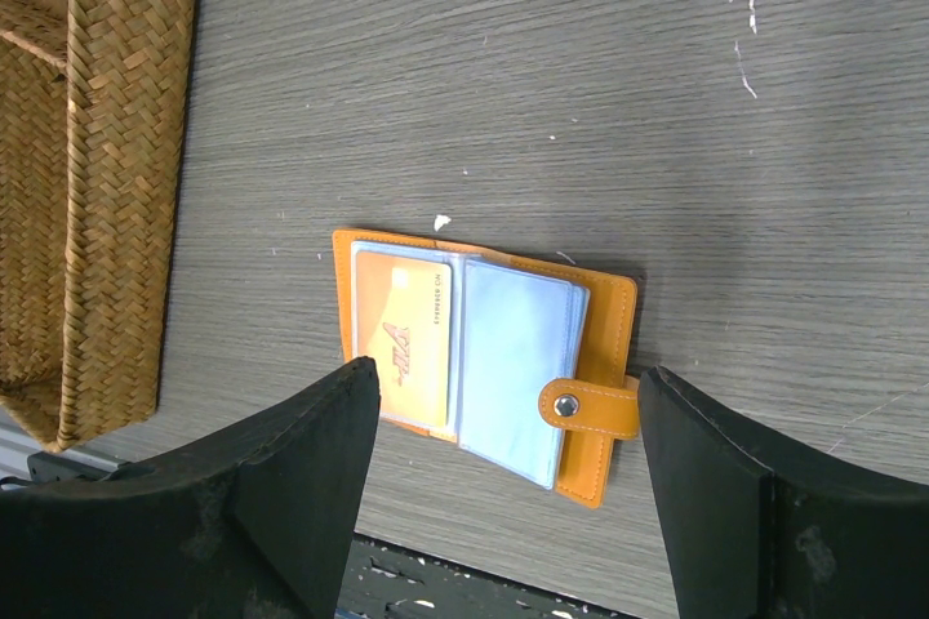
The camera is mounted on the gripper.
Query: In the approach direction, what's the distance between the fingertips and the woven tray near (80, 61)? [inches]
Result: 7.1 inches
Query: do i go right to grab the orange card holder near (590, 400)?
Result: Yes
Query: What is the separation between the fingertips and the gold card near (404, 284)? [inches]
Result: 5.4 inches
Query: What is the depth gap between the gripper fingertips and the orange card holder near (590, 400), along the approach direction only? [inches]
Result: 1.2 inches
Query: Where does the woven tray near (80, 61) sit laterally compared with the fingertips? [inches]
Result: Left by 8.3 inches
